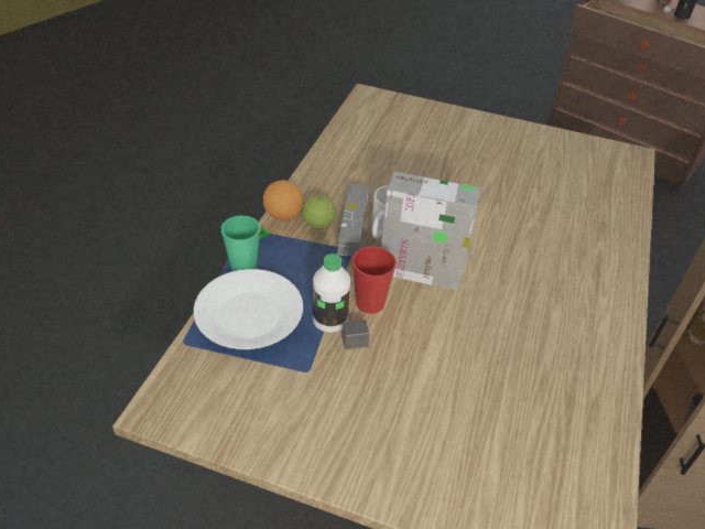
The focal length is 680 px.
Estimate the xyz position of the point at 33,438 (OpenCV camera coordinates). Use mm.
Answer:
(-867, 472, 1858)

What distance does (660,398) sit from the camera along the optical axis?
6.736 feet

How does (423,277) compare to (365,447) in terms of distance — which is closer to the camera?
(365,447)

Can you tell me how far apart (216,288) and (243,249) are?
8.7 centimetres

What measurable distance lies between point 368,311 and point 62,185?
185.0 cm

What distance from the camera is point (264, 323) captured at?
48.21 inches

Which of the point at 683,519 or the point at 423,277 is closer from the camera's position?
the point at 423,277

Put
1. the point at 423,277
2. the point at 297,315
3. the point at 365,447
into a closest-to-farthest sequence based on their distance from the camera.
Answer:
the point at 365,447
the point at 297,315
the point at 423,277

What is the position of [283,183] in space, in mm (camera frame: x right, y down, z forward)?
(-142, -166, 1407)

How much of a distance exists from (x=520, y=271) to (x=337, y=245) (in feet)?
1.214

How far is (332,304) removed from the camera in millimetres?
1173

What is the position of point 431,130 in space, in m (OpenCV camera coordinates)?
(0.198, -0.336, 1.721)

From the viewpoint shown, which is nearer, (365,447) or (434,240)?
(365,447)

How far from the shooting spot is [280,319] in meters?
1.233

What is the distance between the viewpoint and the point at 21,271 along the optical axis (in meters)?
2.306

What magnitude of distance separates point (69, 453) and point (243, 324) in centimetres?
92.1

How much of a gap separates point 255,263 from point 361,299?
22.8 centimetres

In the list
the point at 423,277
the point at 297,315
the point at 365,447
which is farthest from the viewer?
the point at 423,277

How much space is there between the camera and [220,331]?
1202 millimetres

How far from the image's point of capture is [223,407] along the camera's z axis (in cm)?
110.1

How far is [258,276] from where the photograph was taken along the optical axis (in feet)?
4.226

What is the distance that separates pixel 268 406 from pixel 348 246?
382 mm

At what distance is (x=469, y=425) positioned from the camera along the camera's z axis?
110.0cm
